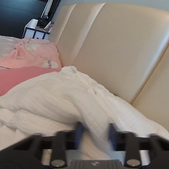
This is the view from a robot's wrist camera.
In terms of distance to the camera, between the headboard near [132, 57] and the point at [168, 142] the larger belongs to the headboard near [132, 57].
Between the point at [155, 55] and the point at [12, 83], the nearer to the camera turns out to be the point at [155, 55].
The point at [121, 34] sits 0.458 meters from the camera.
